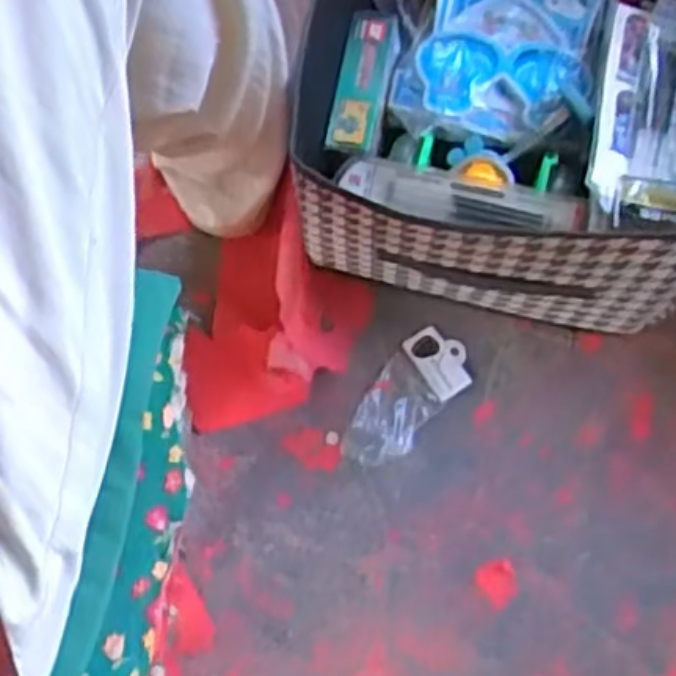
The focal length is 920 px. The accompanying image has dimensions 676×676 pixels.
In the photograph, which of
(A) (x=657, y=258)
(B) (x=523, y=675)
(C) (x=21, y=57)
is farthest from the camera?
(B) (x=523, y=675)

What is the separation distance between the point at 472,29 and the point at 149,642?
54.9cm

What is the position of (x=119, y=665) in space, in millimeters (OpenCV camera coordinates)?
(-109, 164, 447)

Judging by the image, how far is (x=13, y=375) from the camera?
1.108 feet

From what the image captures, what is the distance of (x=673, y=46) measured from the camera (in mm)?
742

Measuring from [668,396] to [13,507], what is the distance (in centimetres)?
56.3

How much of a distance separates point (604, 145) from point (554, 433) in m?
0.23

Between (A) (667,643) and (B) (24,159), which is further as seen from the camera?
(A) (667,643)

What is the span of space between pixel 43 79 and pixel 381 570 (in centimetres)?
48.5

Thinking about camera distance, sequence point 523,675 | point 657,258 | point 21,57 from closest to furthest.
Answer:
point 21,57
point 657,258
point 523,675

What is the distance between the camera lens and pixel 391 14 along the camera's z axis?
758 millimetres

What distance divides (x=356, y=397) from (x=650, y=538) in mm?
258

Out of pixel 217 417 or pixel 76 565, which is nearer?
pixel 76 565

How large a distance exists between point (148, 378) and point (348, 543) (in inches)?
12.32

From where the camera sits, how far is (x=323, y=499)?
735 millimetres

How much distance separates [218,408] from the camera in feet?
2.48

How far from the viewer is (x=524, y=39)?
773mm

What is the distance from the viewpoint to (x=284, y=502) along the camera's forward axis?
0.74 meters

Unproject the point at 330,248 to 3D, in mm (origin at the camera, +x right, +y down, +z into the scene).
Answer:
(-6, -69, 715)

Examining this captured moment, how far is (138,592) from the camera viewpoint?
0.46m

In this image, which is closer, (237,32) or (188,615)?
(237,32)

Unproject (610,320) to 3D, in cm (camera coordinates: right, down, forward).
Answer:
(21.1, -1.3, 71.9)

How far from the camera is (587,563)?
2.357 feet
